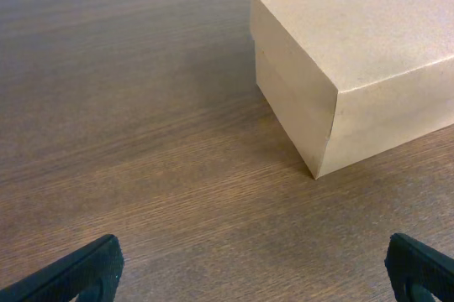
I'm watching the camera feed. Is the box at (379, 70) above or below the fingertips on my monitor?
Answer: Above.
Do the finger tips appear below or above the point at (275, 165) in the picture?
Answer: Below.
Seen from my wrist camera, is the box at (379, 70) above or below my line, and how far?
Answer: Up by 1.8 inches.
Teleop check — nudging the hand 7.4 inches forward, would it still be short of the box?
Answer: No.
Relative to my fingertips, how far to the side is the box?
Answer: Right by 2.8 inches.
